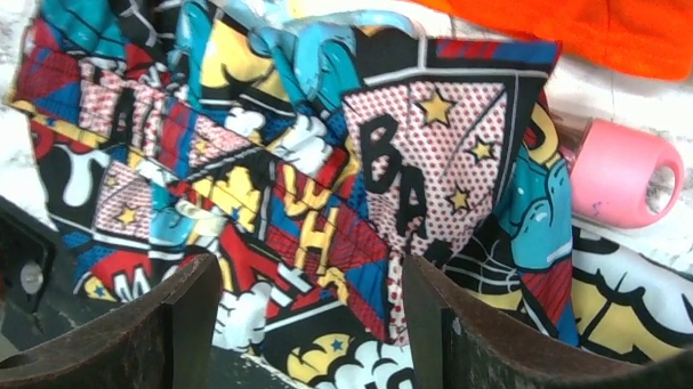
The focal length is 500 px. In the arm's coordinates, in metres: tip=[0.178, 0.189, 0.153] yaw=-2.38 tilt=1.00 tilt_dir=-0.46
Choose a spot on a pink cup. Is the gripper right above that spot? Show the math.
Pink cup: pixel (622, 171)
Spot straight below the gripper: (445, 244)
Error right in the image: about 0.086 m
Error up in the image: about 0.033 m
Image right, in the arm's axes = (cos(yaw), sin(yaw)) = (cos(-2.38), sin(-2.38)) = (-0.724, -0.690)
Image up, in the arm's axes = (-sin(yaw), cos(yaw)) = (0.690, -0.724)
Move = error right * image right + error up * image up = 0.086 * (-0.724, -0.690) + 0.033 * (0.690, -0.724) = (-0.039, -0.083) m
Target = tip + move = (0.178, 0.189) + (-0.039, -0.083) = (0.139, 0.106) m
Distance to move = sqrt((-0.039)^2 + (-0.083)^2) = 0.092 m
Lined up (within 0.02 m)? 0.092 >= 0.02, so no
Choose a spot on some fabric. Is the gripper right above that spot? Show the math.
Fabric: pixel (311, 269)
Spot straight below the gripper: (445, 244)
Error right in the image: about -0.049 m
Error up in the image: about -0.010 m
Image right, in the arm's axes = (cos(yaw), sin(yaw)) = (cos(-2.38), sin(-2.38)) = (-0.724, -0.690)
Image up, in the arm's axes = (-sin(yaw), cos(yaw)) = (0.690, -0.724)
Move = error right * image right + error up * image up = -0.049 * (-0.724, -0.690) + (-0.010) * (0.690, -0.724) = (0.029, 0.041) m
Target = tip + move = (0.178, 0.189) + (0.029, 0.041) = (0.207, 0.230) m
Distance to move = sqrt(0.029^2 + 0.041^2) = 0.050 m
Lined up (within 0.02 m)? 0.050 >= 0.02, so no
